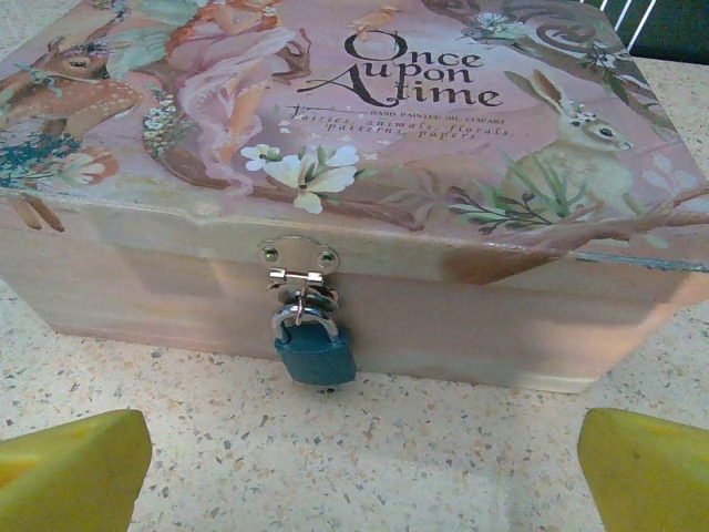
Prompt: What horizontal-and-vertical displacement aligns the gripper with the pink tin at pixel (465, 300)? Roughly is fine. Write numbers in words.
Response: right by thirty-two millimetres and up by six millimetres

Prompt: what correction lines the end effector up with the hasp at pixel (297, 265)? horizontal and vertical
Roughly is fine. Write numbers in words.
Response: left by eighteen millimetres and up by nineteen millimetres

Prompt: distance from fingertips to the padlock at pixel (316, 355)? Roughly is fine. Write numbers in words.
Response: fifty-five millimetres

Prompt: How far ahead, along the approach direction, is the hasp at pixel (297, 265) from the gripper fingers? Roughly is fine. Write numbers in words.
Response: forty-two millimetres

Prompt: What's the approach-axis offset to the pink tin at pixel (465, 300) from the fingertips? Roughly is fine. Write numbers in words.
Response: forty-six millimetres

